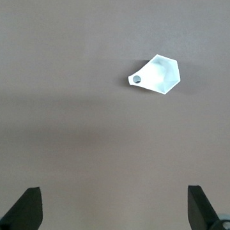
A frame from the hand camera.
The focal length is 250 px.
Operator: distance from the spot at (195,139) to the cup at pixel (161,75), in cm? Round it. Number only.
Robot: 21
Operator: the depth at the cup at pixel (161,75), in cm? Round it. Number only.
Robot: 55
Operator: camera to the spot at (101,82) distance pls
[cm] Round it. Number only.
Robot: 62
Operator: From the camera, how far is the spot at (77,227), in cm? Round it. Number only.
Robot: 72
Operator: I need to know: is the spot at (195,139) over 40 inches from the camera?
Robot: nope
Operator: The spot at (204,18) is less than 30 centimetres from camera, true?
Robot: nope
